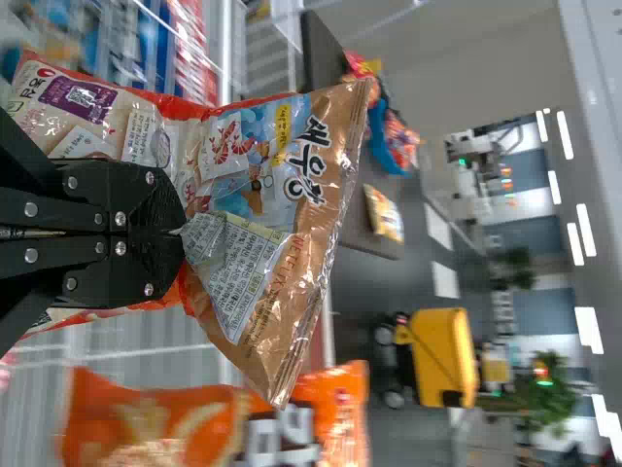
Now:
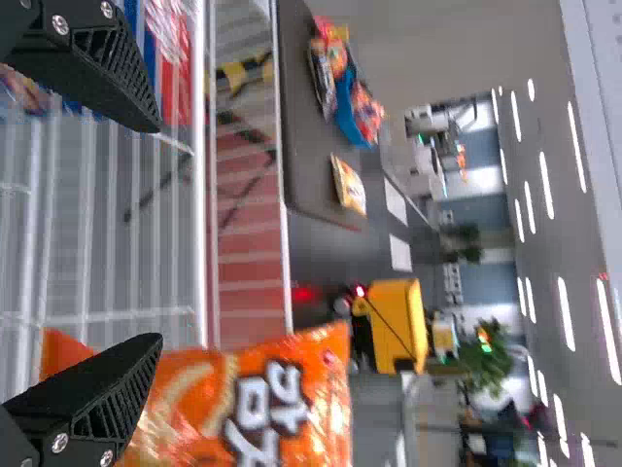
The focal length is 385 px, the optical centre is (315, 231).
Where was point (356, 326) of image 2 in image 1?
[398, 356]
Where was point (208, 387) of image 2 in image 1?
[218, 427]
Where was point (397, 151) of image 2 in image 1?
[437, 176]
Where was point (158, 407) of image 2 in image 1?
[169, 443]
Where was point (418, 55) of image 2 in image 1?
[452, 82]
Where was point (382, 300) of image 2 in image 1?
[425, 329]
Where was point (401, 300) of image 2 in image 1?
[445, 330]
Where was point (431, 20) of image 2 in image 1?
[463, 48]
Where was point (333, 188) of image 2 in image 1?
[366, 217]
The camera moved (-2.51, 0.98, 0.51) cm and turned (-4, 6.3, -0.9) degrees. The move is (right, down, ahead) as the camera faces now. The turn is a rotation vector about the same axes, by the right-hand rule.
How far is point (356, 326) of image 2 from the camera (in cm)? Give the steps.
In image 1: (398, 356)
Lens distortion: small
Without the rotation = (398, 356) rotated by (4, -6.3, 0.9) degrees = (352, 326)
Shift in x = 352 − 356 = -4 px, too small to triangulate
Estimated depth ≈ 325.7 cm
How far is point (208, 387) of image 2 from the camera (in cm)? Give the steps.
In image 1: (218, 427)
Lens distortion: small
Without the rotation = (218, 427) rotated by (4, -6.3, 0.9) degrees = (173, 398)
Shift in x = 173 − 208 = -35 px
Pixels from centre = 173 − 315 = -142 px
Depth = (focal length × move right − pixels from centre × move ahead) ÷ shift = (385 × (-2.51) − (-142) × 0.51) ÷ (-35) = (-966.35 − (-72.42)) ÷ (-35) = -893.93 ÷ (-35) = 25.5 cm
